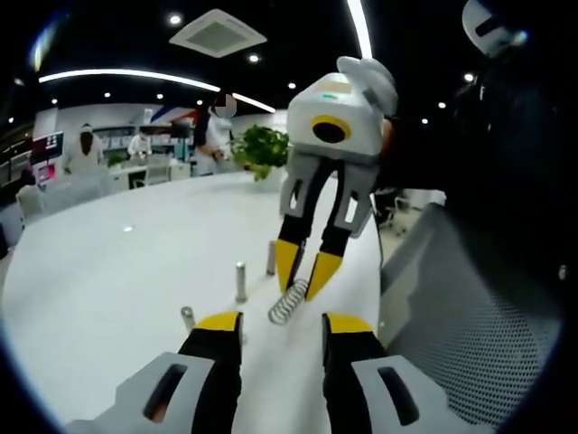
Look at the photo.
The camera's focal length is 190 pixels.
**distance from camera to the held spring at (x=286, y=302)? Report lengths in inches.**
Estimated at 6.1 inches.

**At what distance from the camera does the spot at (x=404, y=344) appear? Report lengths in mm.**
164 millimeters, roughly.

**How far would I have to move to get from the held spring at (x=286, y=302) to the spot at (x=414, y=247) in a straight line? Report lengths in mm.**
approx 252 millimeters

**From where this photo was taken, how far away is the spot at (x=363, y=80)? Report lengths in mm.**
Looks like 99 millimeters.

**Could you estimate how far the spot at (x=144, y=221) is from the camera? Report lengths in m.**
0.447 meters.

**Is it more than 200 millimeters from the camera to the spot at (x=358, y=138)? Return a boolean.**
False

